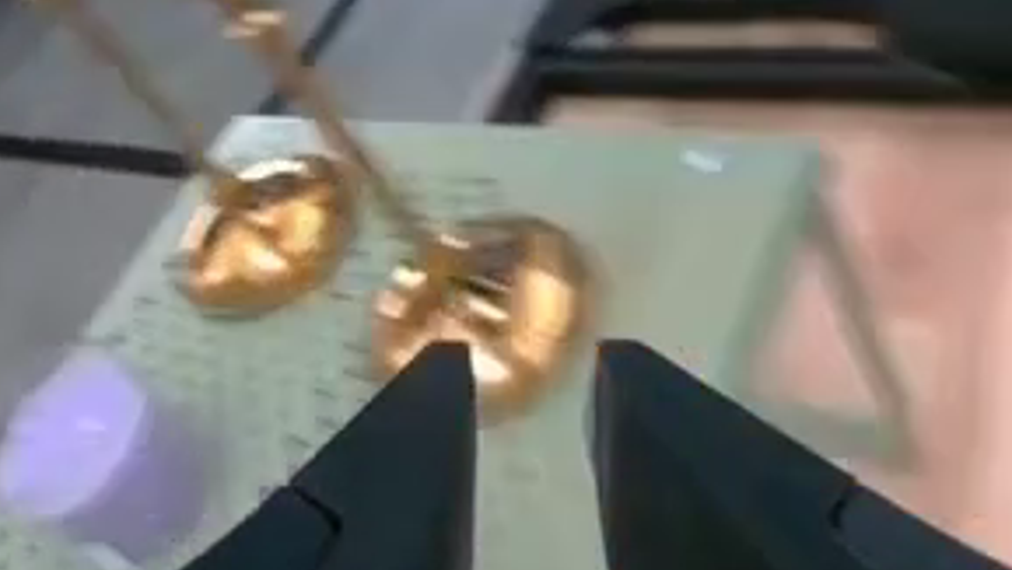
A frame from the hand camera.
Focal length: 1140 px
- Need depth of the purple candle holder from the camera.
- ~303 mm
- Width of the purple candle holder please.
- ~41 mm
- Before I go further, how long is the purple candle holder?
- ~60 mm
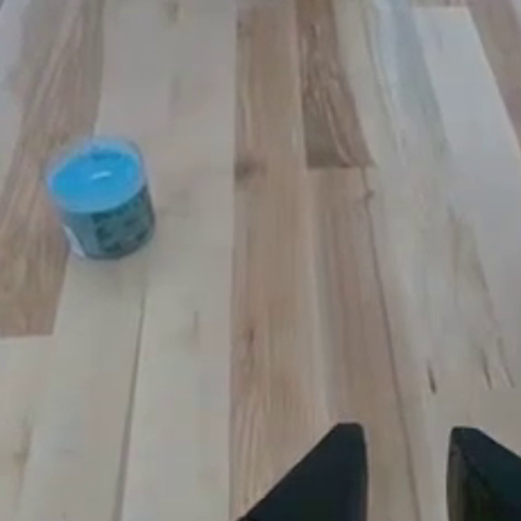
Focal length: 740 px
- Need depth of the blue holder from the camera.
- ~376 mm
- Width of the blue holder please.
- ~44 mm
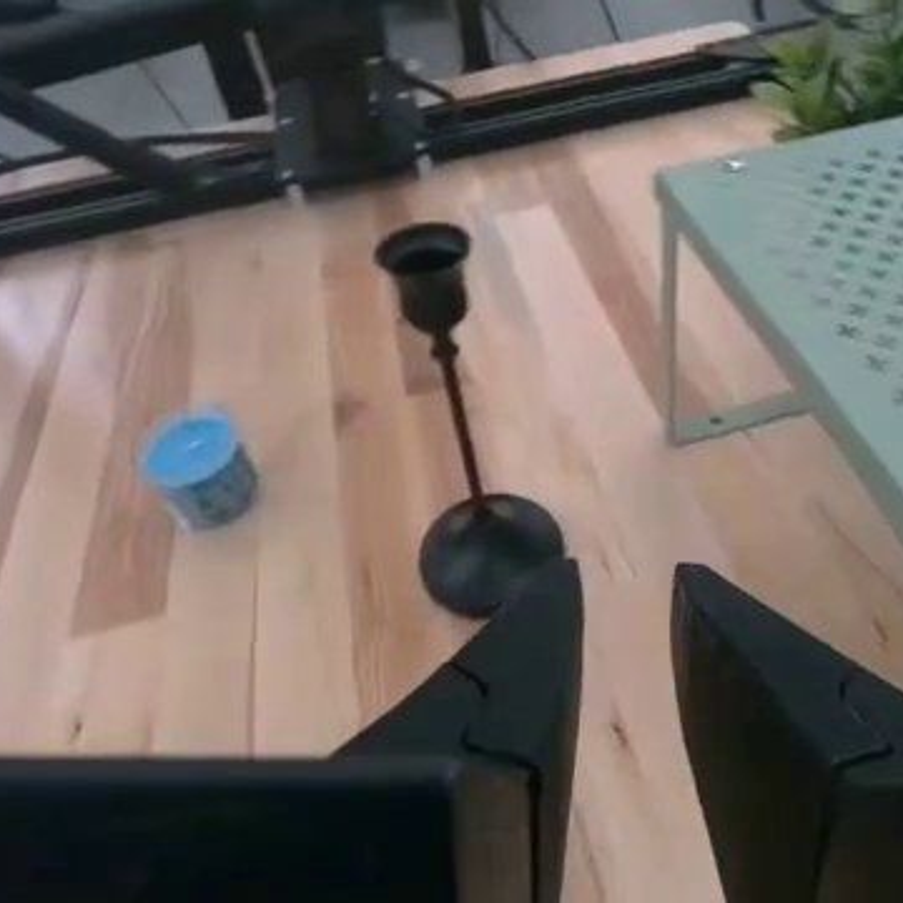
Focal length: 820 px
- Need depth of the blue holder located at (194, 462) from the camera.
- ~403 mm
